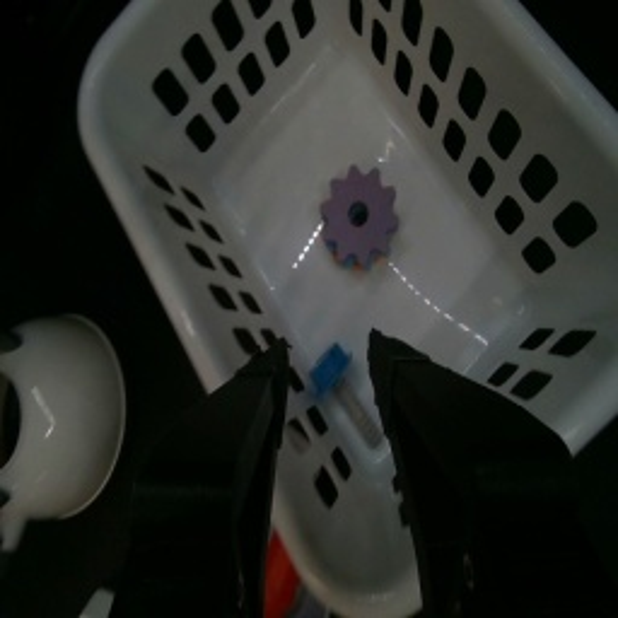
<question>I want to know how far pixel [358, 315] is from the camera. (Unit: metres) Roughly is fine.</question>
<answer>Around 0.28 m.</answer>
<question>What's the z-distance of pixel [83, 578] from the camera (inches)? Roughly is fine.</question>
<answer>Around 12 in.</answer>
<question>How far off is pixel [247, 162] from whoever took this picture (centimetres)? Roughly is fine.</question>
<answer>Around 32 cm.</answer>
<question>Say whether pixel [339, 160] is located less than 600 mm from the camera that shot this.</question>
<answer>Yes.</answer>
